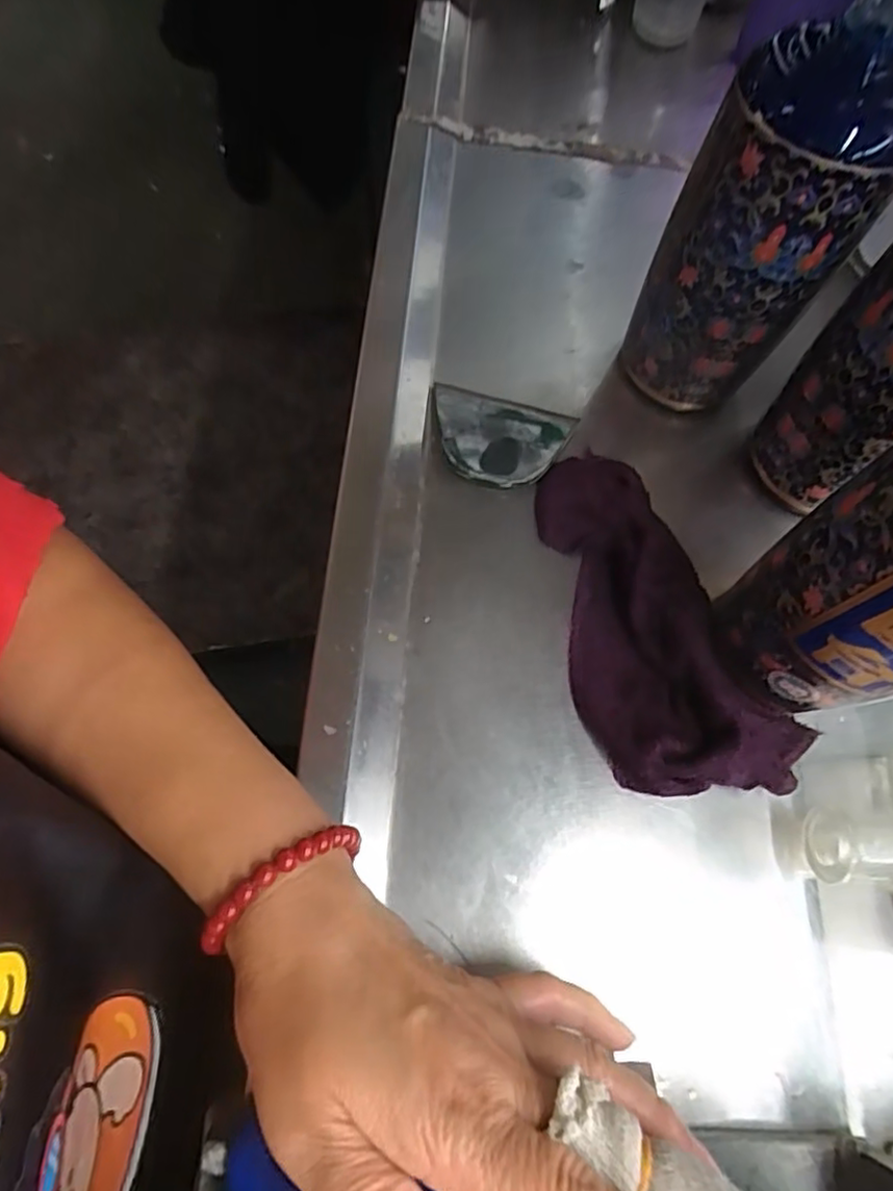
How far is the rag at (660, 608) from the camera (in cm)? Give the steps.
Edge pixels: (554, 464), (782, 795)
True span ≈ 19.7 cm
Span in pixels = √((782 - 554)² + (795 - 464)²) = 402 px
Focal length ≈ 650 px
Distance = focal length · true span / span in pixels = 650 · 19.7 / 402 = 31.9 cm
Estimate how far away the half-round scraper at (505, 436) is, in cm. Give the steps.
Edge pixels: (432, 393), (574, 430)
True span ≈ 8.2 cm
Span in pixels = √((574 - 432)² + (430 - 393)²) = 147 px
Distance = focal length · true span / span in pixels = 650 · 8.2 / 147 = 36.3 cm
